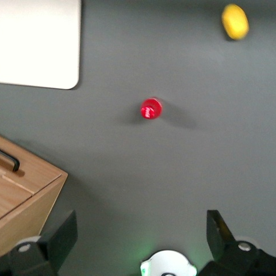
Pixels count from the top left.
[request] the depth at the spot at pixel [50, 212] (centimeters)?
[reply] 78.1
[request] the depth at the cabinet at [18, 190] (centimeters)?
[reply] 56.2
[request] the depth at the black handle at [6, 154] (centimeters)?
[reply] 61.9
[request] the depth at the spot at pixel [173, 54] (centimeters)?
[reply] 61.0
[request] the depth at the spot at pixel [23, 78] (centimeters)?
[reply] 68.3
